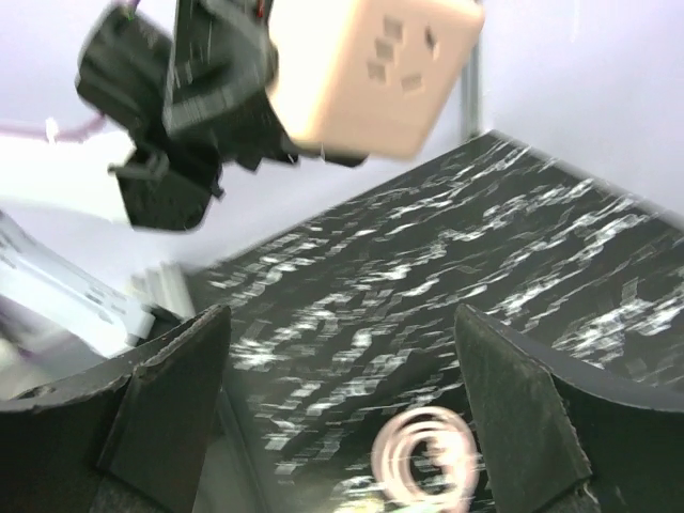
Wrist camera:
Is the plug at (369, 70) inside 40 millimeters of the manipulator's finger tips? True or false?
False.
